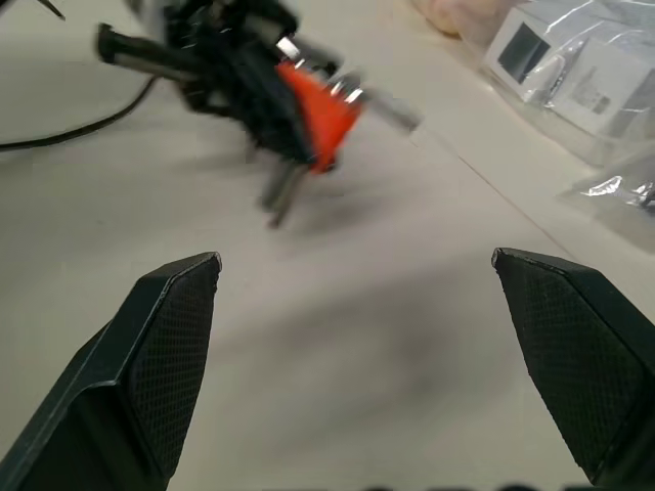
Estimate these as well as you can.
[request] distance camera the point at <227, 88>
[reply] About 6.6 inches.
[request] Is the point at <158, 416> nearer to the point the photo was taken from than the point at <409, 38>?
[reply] Yes.
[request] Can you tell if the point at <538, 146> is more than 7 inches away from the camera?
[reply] Yes.
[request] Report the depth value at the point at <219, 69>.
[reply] About 6.7 inches.
